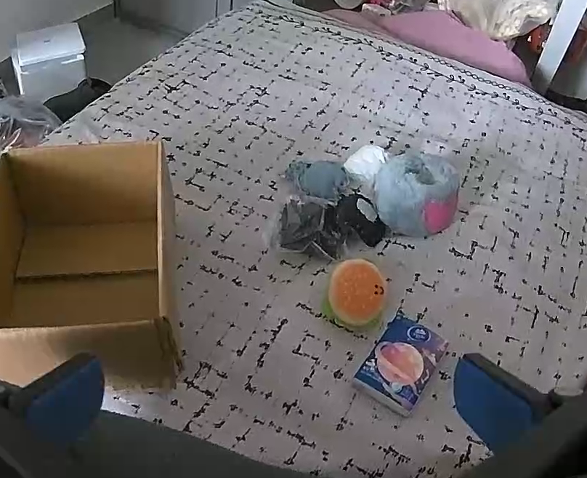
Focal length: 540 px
1. how much further is the spot at pixel 72,18 than the spot at pixel 442,319 from the cam
A rough figure will do. Use a full sentence.
Taking the spot at pixel 442,319 as the reference, the spot at pixel 72,18 is farther away by 1103 mm.
2. Would you say the spot at pixel 86,203 sits under 310 mm away from the camera?
No
3. What depth does the camera see the spot at pixel 434,28 at? A rough figure will do. Use a full sentence.
From the lens, the spot at pixel 434,28 is about 845 mm away.
4. What distance is the spot at pixel 152,264 from the camera at? A rough figure will do. Use a full sentence.
The depth at the spot at pixel 152,264 is 472 mm.
5. What's the camera depth reading for the spot at pixel 569,46? A rough figure will do. Use a full sentence.
The spot at pixel 569,46 has a depth from the camera of 811 mm.
